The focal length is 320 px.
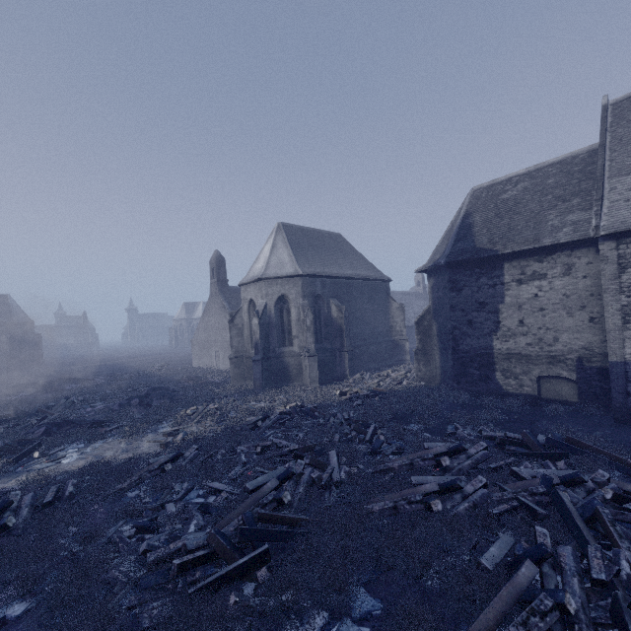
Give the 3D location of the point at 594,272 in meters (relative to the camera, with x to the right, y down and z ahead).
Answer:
(10.95, -1.69, 12.40)

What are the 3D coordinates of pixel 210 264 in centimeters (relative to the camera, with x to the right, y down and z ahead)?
(-1174, -568, 3528)

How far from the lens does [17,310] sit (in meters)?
50.8

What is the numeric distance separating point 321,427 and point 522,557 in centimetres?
746

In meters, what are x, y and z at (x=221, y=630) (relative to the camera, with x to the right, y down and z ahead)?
(-1.33, 4.45, 4.46)

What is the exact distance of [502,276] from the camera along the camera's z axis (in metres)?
14.8

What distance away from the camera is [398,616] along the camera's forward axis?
4.45 m

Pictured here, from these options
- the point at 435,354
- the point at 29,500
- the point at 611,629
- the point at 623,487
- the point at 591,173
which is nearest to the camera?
the point at 611,629

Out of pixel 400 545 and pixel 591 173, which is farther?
pixel 591 173

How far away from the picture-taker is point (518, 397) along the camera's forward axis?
1453 centimetres

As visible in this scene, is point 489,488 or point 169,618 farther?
point 489,488

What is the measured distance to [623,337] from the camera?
11352mm

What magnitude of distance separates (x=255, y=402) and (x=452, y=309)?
11.8 m

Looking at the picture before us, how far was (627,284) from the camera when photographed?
36.8 feet

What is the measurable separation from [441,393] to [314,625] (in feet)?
44.7

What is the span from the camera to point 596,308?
1241 centimetres

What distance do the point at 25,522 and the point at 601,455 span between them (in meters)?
14.4

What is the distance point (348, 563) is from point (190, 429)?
1028cm

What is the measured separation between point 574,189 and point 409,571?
16.4 meters

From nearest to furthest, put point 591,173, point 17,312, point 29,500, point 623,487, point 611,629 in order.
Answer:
point 611,629 → point 623,487 → point 29,500 → point 591,173 → point 17,312

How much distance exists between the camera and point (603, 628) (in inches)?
168

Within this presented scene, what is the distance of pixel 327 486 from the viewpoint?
7.89 m

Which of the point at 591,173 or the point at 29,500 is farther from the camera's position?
the point at 591,173
